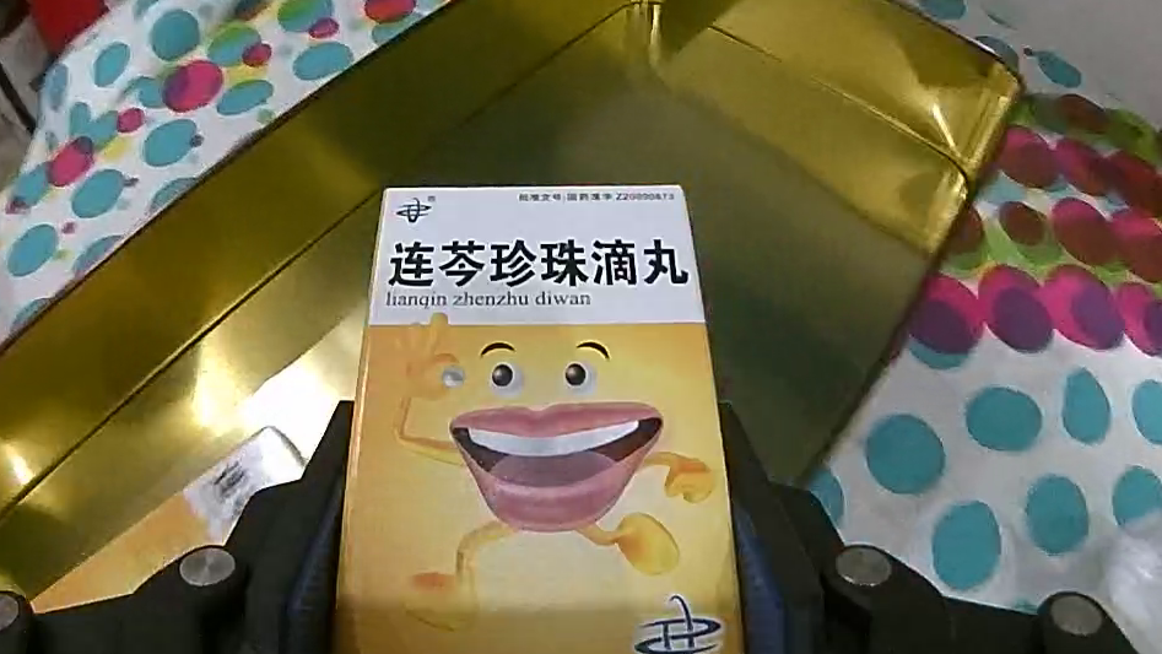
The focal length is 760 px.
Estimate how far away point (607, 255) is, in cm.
11.7
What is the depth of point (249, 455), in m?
0.154
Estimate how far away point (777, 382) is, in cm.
19.7
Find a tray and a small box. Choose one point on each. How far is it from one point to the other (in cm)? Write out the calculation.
Tray: pixel (826, 130), depth ≈ 24.8 cm
Small box: pixel (539, 529), depth ≈ 9.0 cm
Gap in the image plane ≈ 12.4 cm
Depth gap = 24.8 - 9.0 = 15.8 cm
Distance = √(gap in the image plane² + depth gap²) = √(12.4² + 15.8²) = 20.1 cm
